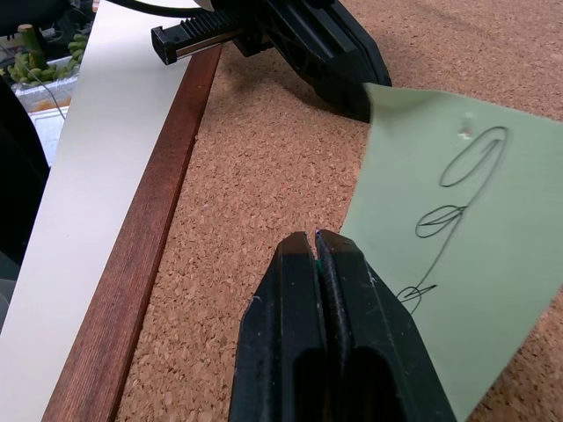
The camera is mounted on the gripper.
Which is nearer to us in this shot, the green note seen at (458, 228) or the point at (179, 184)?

The green note seen at (458, 228)

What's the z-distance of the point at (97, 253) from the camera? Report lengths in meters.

0.133 metres

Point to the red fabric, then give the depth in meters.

Not in this picture

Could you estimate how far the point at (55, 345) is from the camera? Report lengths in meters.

0.110 metres

